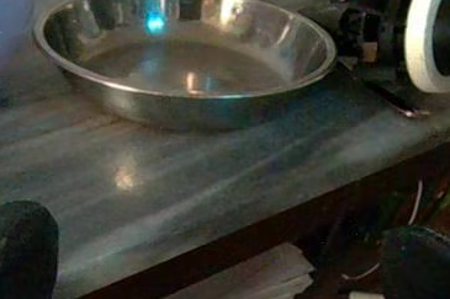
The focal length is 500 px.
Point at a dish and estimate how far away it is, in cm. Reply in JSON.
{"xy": [188, 52], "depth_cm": 30.6}
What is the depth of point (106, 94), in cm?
23.3
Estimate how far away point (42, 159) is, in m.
0.21
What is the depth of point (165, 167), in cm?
21.5
